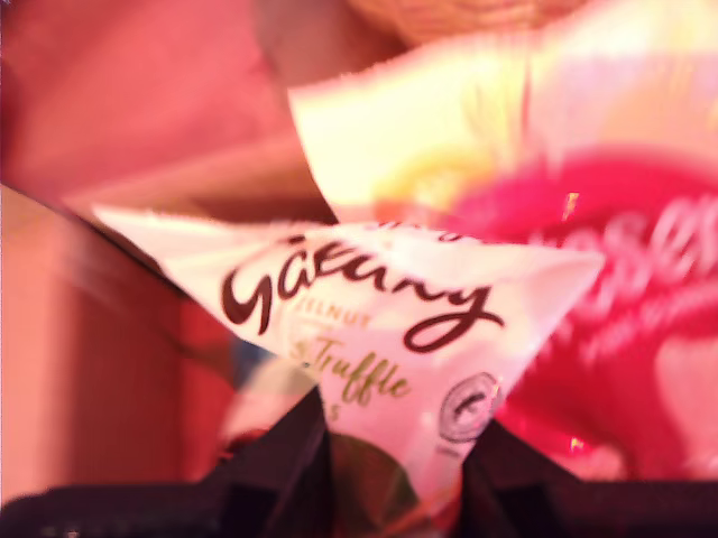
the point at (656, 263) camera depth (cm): 12.6
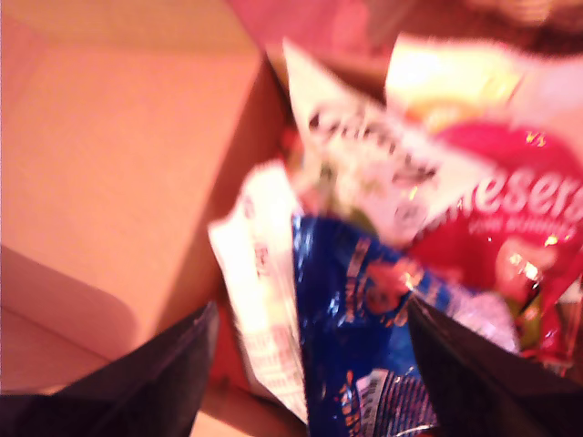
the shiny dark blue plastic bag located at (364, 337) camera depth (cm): 17.6
